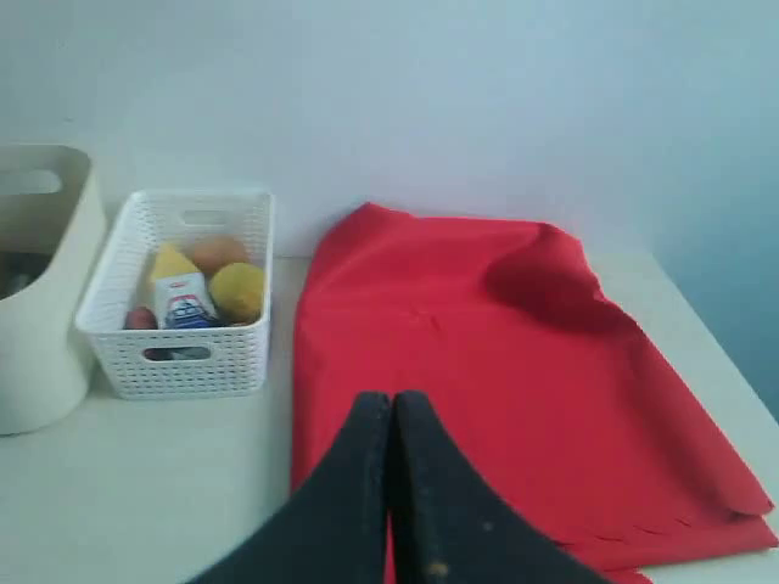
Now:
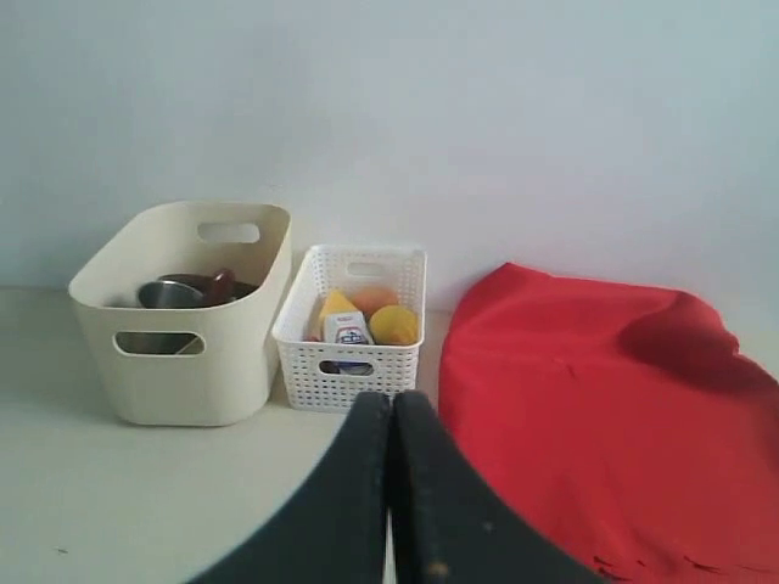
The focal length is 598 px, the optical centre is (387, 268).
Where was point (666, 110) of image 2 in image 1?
[530, 29]
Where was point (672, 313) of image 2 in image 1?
[536, 248]
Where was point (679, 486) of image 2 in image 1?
[540, 445]
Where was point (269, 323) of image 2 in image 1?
[73, 307]
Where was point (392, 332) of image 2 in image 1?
[237, 297]
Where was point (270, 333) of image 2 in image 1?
[74, 323]
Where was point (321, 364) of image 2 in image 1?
[146, 352]
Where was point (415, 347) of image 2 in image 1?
[258, 324]
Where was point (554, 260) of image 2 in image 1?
[416, 198]
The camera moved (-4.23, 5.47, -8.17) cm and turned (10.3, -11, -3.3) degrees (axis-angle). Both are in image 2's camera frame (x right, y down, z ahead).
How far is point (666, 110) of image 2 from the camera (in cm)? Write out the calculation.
Same point in image 1: (530, 29)
Lens distortion: small
Without the rotation = (530, 29) rotated by (-10.3, 11, 3.3) degrees = (658, 147)
Parallax in y = 147 - 110 = 37 px
Pixels from centre = 147 - 268 = -121 px
Depth = (focal length · move down - pixels from centre · move ahead) / parallax = (598 · 5.47 - (-121) · (-8.17)) / 37 = (3271.06 - 988.57) / 37 = 2282.49 / 37 = 61.7 cm
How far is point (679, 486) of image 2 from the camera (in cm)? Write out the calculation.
Same point in image 1: (540, 445)
Lens distortion: small
Without the rotation = (540, 445) rotated by (-10.3, 11, 3.3) degrees = (673, 603)
Parallax in y = 603 - 486 = 117 px
Pixels from centre = 603 - 268 = 335 px
Depth = (focal length · move down - pixels from centre · move ahead) / parallax = (598 · 5.47 - 335 · (-8.17)) / 117 = (3271.06 - (-2736.95)) / 117 = 6008.01 / 117 = 51.4 cm
